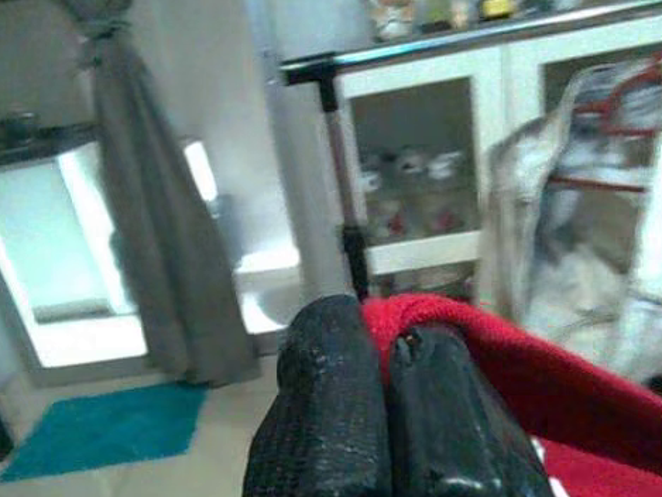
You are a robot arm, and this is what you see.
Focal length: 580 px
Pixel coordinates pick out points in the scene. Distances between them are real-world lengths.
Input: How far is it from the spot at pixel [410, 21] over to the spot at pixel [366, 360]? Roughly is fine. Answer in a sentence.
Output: The real-world distance between the spot at pixel [410, 21] and the spot at pixel [366, 360] is approximately 134 centimeters.
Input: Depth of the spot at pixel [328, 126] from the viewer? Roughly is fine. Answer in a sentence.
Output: The picture puts the spot at pixel [328, 126] at a depth of 58 centimeters.
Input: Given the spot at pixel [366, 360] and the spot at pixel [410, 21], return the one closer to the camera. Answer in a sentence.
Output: In the depth comparison of the spot at pixel [366, 360] and the spot at pixel [410, 21], the closer one is the spot at pixel [366, 360].
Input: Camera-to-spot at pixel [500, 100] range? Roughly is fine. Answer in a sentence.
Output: The distance between the lens and the spot at pixel [500, 100] is 109 centimeters.
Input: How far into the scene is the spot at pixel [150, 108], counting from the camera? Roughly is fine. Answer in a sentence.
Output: As far as I can tell, the spot at pixel [150, 108] is 134 centimeters from the camera.
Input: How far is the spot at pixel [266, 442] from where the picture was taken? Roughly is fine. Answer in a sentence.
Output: The distance from the camera to the spot at pixel [266, 442] is 7 centimeters.
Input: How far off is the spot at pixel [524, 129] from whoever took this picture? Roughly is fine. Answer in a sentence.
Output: As far as I can tell, the spot at pixel [524, 129] is 66 centimeters from the camera.
